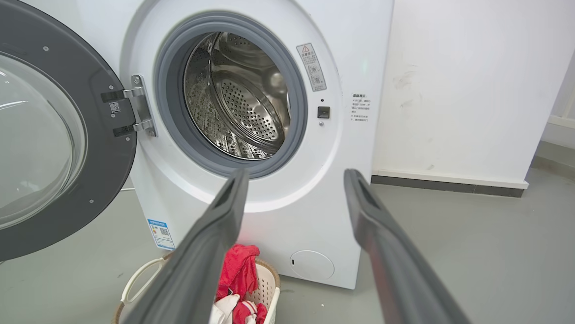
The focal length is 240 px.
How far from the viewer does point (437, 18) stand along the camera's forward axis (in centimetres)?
80.0

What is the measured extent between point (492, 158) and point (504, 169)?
2.80 inches

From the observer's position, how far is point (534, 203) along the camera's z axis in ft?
3.024

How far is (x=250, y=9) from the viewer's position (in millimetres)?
406

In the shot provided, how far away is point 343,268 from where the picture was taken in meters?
0.593

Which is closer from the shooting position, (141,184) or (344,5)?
(344,5)

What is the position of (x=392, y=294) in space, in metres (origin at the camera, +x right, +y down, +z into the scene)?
(0.028, 0.035, 0.063)

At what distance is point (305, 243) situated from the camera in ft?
1.919

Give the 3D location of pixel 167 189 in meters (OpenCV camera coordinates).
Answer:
(-0.310, 0.070, 0.632)

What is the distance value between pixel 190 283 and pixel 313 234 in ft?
1.720

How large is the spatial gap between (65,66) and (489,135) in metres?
1.267

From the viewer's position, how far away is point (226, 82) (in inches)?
34.78

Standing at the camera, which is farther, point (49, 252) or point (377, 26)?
point (49, 252)

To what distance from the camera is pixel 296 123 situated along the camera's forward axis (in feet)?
1.555

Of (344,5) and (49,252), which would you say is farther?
(49,252)

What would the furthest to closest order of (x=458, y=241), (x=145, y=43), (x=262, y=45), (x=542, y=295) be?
1. (x=458, y=241)
2. (x=542, y=295)
3. (x=145, y=43)
4. (x=262, y=45)

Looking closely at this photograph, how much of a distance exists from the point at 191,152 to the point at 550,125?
66.80 inches

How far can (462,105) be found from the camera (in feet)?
2.911

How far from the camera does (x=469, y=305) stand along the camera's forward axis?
0.580 metres

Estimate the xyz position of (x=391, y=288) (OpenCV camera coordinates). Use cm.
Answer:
(2.8, 3.4, 6.4)

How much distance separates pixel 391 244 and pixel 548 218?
4.008 ft

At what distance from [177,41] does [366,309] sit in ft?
2.430

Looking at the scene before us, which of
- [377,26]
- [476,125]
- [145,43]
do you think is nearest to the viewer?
[377,26]
